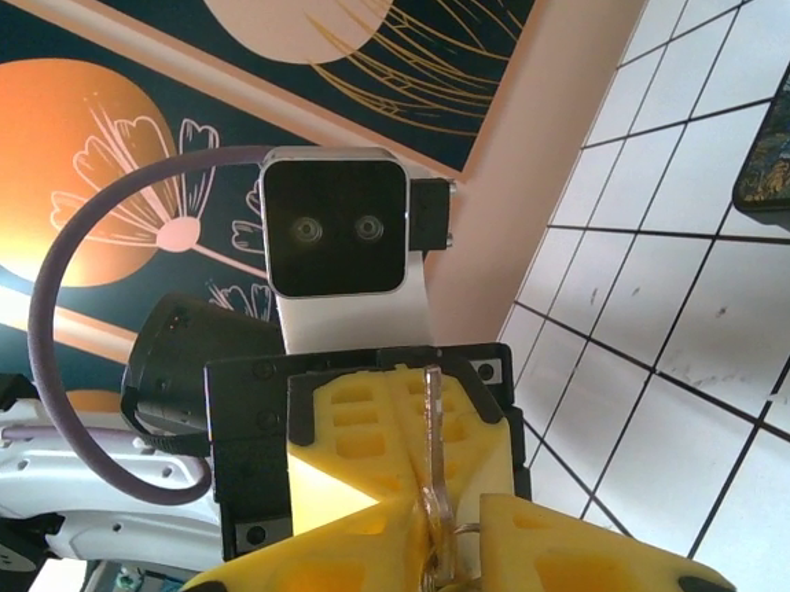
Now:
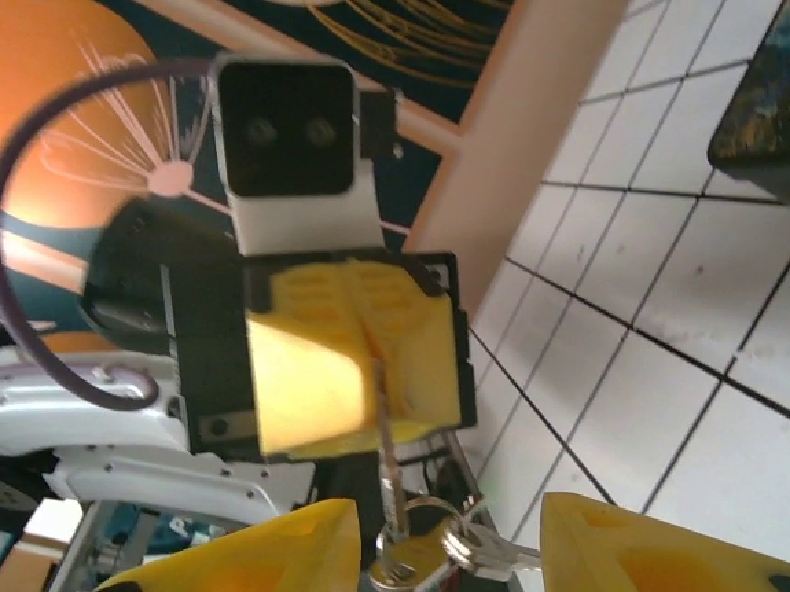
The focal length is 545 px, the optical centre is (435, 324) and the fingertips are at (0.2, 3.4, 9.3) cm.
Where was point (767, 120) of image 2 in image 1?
out of view
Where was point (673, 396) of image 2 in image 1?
[706, 442]
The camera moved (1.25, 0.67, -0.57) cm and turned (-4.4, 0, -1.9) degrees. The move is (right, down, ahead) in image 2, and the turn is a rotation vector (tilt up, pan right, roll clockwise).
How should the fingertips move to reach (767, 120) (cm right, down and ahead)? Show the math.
Same point in image 1: out of view, so can't triangulate
Estimated depth ≈ 20.9 cm
Right of the camera ≈ 12.9 cm
Down from the camera ≈ -7.9 cm
From the fingertips = (right, down, depth) - fingertips = (12.9, -7.9, 20.9) - (0.2, 3.4, 9.3) = (12.7, -11.3, 11.6) cm
Between the fingers? no
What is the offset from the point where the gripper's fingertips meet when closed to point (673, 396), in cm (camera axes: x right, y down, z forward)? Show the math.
Same point in image 1: (706, 442)
Lens distortion: small
With the camera's turn undone = (706, 442) rotated by (4.4, 0, 1.9) degrees = (699, 408)
Shift in x = 699 - 673 = 26 px
Pixels from centre = 699 - 435 = 264 px
Depth = (focal length × move right - pixels from centre × move ahead) / shift = (545 × 1.25 - 264 × (-0.57)) / 26 = (681.25 - (-150.48)) / 26 = 831.73 / 26 = 32.0 cm
Right of the camera = (x - centre x) × depth / focal length = (673 - 435) × 32.0 / 545 = 14.0 cm
Down from the camera = (y - centre y) × depth / focal length = (396 - 324) × 32.0 / 545 = 4.2 cm
From the fingertips = (right, down, depth) - fingertips = (14.0, 4.2, 32.0) - (0.2, 3.4, 9.3) = (13.8, 0.8, 22.7) cm
Between the fingers? no
